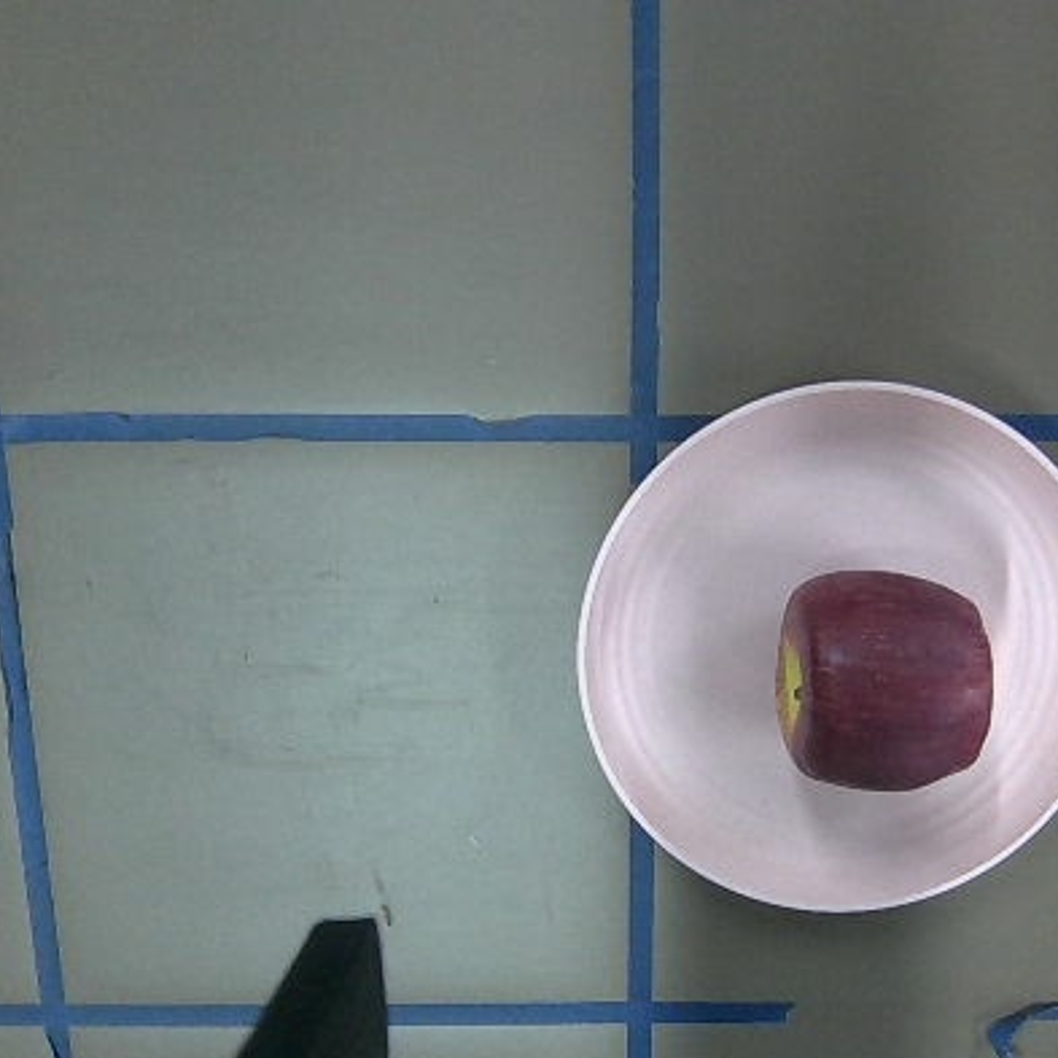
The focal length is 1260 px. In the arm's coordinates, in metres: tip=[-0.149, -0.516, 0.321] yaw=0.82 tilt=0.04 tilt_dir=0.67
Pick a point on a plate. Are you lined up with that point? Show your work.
Plate: pixel (811, 483)
Where the gripper would land: (686, 567)
Gap right in the picture: about 0.047 m
Gap up in the picture: about 0.030 m
Picture right, in the arm's axes = (cos(yaw), sin(yaw)) = (cos(0.82), sin(0.82)) = (0.682, 0.731)
Picture up, in the arm's axes = (-sin(yaw), cos(yaw)) = (-0.731, 0.682)
Move = gap right * picture right + gap up * picture up = 0.047 * (0.682, 0.731) + 0.030 * (-0.731, 0.682) = (0.010, 0.055) m
Goal = tip + move = (-0.149, -0.516) + (0.010, 0.055) = (-0.139, -0.461) m
Distance to move = sqrt(0.010^2 + 0.055^2) = 0.056 m
Lined up (within 0.02 m)? 0.056 >= 0.02, so no
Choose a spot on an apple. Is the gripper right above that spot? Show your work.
Apple: pixel (881, 652)
Where the gripper would land: (686, 567)
Gap right in the picture: about 0.060 m
Gap up in the picture: about -0.018 m
Picture right, in the arm's axes = (cos(yaw), sin(yaw)) = (cos(0.82), sin(0.82)) = (0.682, 0.731)
Picture up, in the arm's axes = (-sin(yaw), cos(yaw)) = (-0.731, 0.682)
Move = gap right * picture right + gap up * picture up = 0.060 * (0.682, 0.731) + (-0.018) * (-0.731, 0.682) = (0.054, 0.032) m
Goal = tip + move = (-0.149, -0.516) + (0.054, 0.032) = (-0.095, -0.484) m
Distance to move = sqrt(0.054^2 + 0.032^2) = 0.063 m
Lined up (within 0.02 m)? 0.063 >= 0.02, so no
